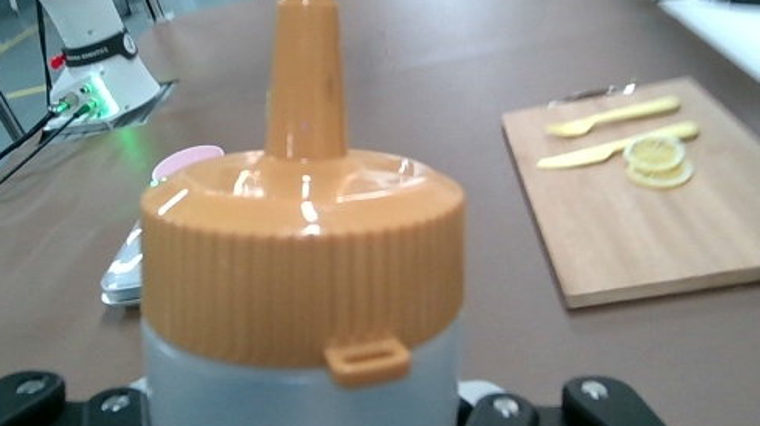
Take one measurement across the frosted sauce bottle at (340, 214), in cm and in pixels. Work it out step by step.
Real span ~ 4.6 cm
Endpoints: (143, 214), (462, 214)
Apparent span = 462 - 143 = 319 px
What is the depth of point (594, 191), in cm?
60.1
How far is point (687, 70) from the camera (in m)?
0.799
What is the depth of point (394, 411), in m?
0.080
